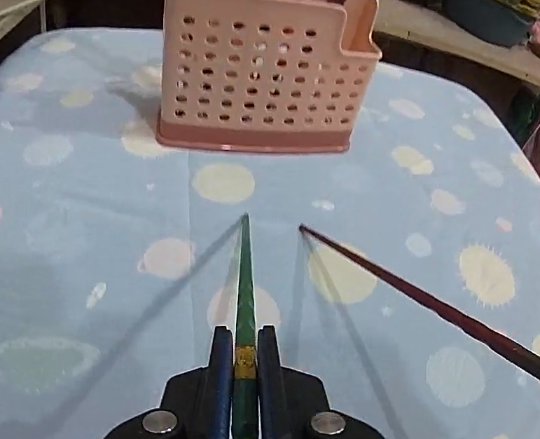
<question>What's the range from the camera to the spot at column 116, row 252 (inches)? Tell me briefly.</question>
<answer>Approximately 11.1 inches.</answer>
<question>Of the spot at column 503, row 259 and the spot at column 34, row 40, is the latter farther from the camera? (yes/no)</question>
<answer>yes</answer>
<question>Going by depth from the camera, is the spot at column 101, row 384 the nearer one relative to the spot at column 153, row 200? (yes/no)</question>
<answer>yes</answer>
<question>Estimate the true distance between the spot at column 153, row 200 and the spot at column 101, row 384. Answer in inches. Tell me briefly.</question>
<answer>Around 5.9 inches, point to point.</answer>
